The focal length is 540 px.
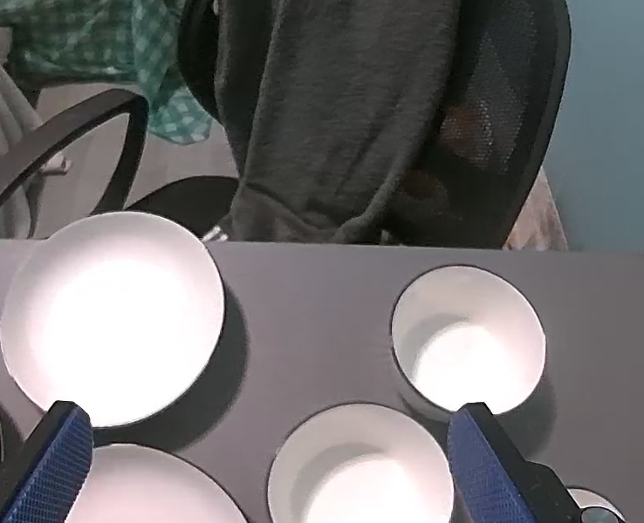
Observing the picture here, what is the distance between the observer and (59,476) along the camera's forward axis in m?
0.087

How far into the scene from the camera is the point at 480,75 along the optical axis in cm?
44.0

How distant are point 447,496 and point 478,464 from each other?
0.209 metres

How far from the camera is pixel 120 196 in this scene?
69.0cm

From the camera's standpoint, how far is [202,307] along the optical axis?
36.7 centimetres

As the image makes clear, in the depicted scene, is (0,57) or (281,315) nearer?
(281,315)

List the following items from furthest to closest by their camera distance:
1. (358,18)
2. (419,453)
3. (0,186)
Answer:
(0,186) → (358,18) → (419,453)

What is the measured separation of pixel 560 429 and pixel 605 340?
90mm

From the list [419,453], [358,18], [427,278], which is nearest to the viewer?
[419,453]

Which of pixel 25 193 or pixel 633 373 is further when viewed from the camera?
pixel 25 193

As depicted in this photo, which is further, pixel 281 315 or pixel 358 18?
pixel 358 18

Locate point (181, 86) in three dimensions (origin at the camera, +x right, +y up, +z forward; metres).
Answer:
(-0.395, 0.505, 1.453)

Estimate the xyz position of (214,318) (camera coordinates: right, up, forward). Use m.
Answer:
(-0.072, -0.038, 0.353)

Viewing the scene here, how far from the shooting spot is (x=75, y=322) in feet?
1.195

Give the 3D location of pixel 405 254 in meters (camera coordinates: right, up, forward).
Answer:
(0.066, 0.005, 0.426)

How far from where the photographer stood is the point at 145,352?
361 mm

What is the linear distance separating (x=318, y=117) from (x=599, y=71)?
1.336 ft

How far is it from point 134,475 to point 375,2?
1.402 feet

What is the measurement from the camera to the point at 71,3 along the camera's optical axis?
1220 millimetres

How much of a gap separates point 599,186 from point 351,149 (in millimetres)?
372

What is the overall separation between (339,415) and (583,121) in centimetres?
61.1

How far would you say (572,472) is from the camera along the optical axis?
1.117ft

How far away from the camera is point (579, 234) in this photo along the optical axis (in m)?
0.732
